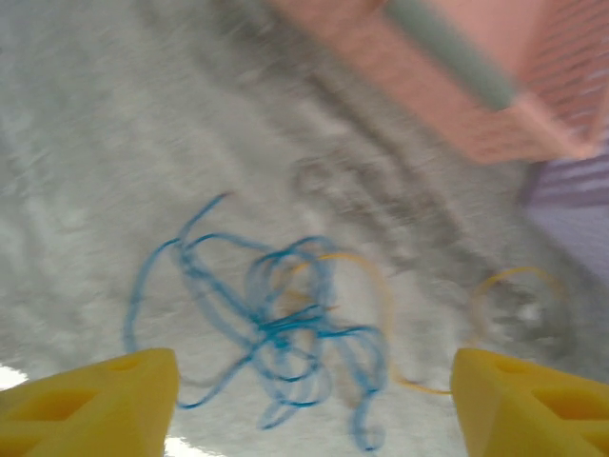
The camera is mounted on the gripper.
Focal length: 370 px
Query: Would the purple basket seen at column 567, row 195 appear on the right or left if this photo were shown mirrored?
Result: Left
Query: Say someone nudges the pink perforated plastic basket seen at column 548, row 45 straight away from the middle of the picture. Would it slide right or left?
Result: Right
